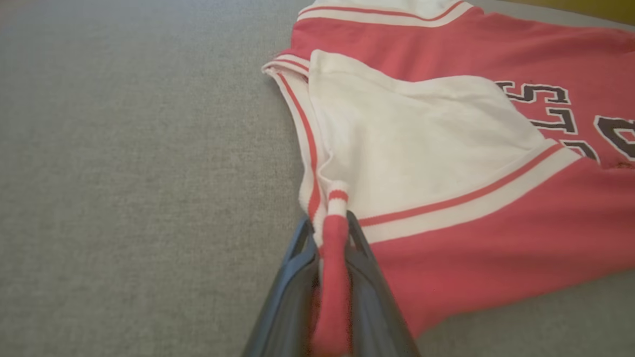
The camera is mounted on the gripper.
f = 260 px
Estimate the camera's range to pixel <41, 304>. 101 millimetres.
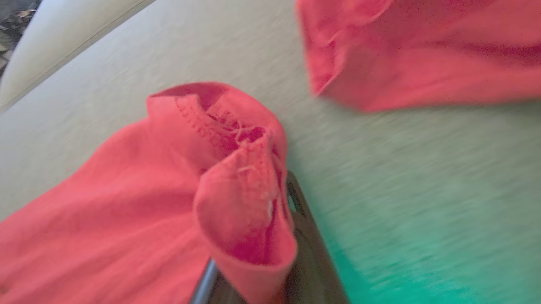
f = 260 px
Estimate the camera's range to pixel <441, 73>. 95 millimetres.
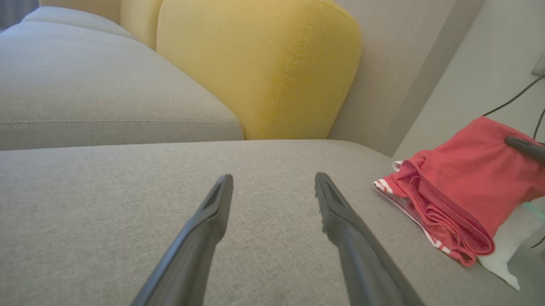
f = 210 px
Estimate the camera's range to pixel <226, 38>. 640 millimetres.
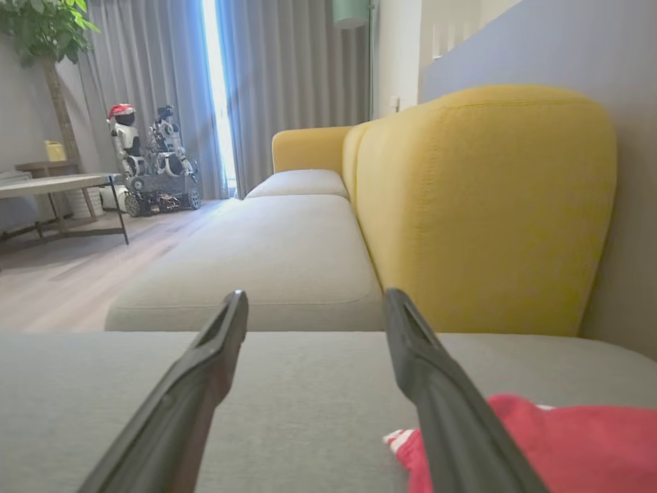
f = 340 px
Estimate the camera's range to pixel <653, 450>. 178 millimetres.
